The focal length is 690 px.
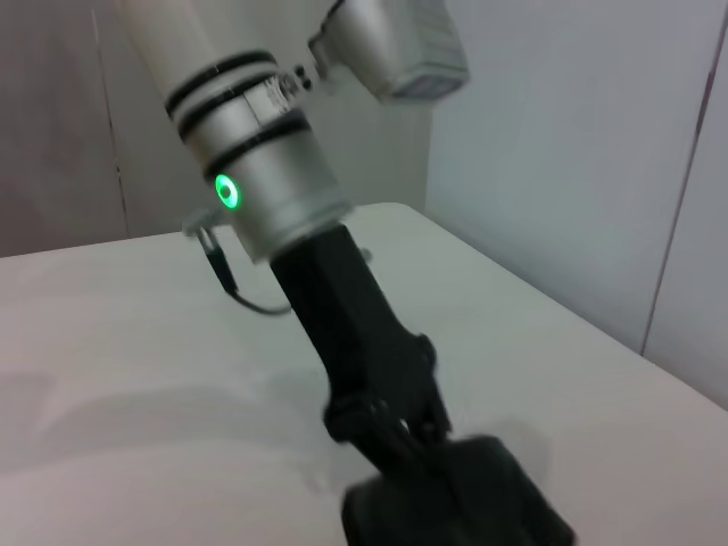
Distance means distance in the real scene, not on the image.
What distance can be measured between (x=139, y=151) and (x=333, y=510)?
5.597ft

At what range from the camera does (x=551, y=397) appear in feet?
1.707

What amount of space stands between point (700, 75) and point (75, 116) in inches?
65.55

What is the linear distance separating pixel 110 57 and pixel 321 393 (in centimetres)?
159.1

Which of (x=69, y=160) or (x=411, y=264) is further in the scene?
(x=69, y=160)

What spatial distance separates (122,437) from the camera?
0.468 meters

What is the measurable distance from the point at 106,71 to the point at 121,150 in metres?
0.216

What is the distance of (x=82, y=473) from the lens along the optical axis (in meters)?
0.436

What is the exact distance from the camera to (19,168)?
1.766m

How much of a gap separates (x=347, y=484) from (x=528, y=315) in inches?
10.62

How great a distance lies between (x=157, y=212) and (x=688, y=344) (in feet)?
5.629

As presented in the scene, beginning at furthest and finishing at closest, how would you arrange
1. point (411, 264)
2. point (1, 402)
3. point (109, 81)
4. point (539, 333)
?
1. point (109, 81)
2. point (411, 264)
3. point (539, 333)
4. point (1, 402)

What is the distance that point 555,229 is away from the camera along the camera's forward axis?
27.15 inches

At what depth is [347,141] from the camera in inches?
48.70

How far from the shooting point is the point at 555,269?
700 mm

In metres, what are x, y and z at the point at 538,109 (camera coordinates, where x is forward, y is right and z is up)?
(0.680, 0.164, 0.163)

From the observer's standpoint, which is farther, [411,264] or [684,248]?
[411,264]

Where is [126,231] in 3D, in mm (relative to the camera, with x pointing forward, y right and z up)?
(2031, -718, 128)

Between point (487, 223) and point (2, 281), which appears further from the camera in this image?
point (487, 223)

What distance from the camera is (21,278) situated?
0.665m

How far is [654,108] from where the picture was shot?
1.836ft

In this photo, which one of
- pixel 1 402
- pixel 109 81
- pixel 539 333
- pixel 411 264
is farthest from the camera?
pixel 109 81

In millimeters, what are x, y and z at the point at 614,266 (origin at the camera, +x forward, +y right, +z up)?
(628, 220, 8)
